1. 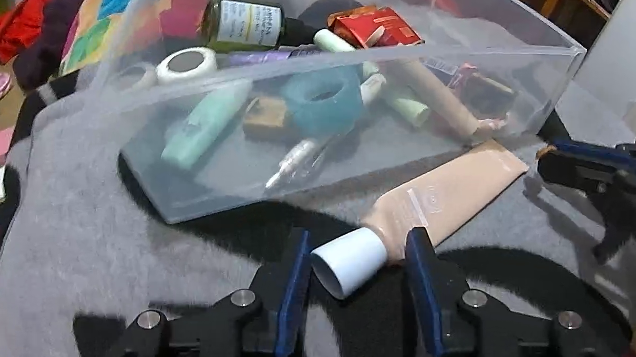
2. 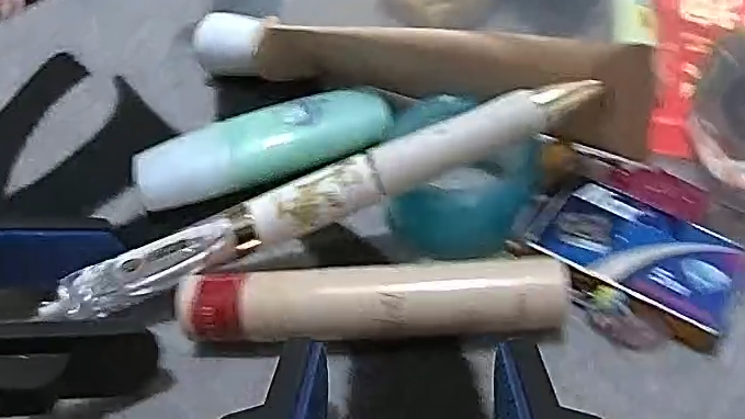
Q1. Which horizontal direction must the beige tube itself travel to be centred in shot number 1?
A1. left

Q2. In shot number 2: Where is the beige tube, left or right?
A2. right

